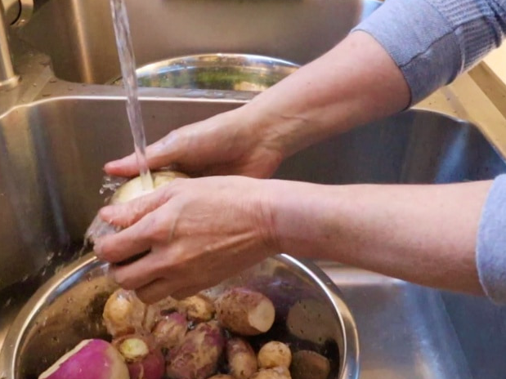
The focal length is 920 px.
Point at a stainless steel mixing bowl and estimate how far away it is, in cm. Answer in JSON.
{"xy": [215, 73], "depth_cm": 117.7}
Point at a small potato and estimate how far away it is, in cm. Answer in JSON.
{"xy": [197, 354], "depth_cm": 83.1}
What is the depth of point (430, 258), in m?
0.627
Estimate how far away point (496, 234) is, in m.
0.598
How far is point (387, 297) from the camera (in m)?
0.989
